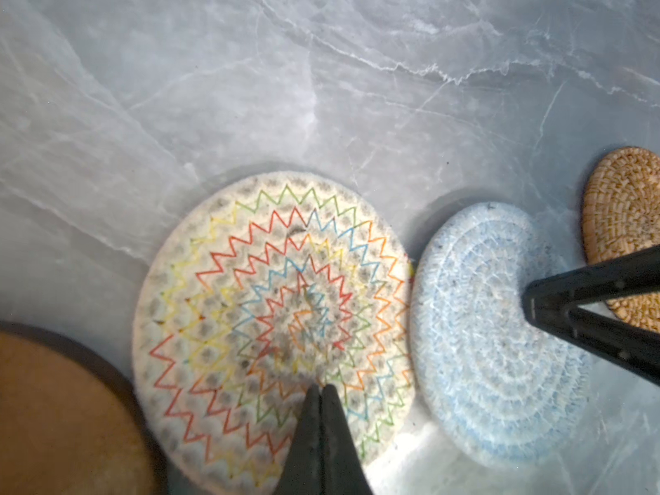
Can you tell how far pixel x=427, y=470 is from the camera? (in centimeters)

about 11.7 cm

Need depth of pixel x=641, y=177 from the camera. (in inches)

about 6.8 in

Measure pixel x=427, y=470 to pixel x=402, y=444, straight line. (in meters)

about 0.016 m

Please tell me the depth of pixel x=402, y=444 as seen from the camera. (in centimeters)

about 11.4 cm

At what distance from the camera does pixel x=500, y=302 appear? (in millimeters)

about 128 mm

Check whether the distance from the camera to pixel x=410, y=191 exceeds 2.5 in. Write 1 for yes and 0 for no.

1

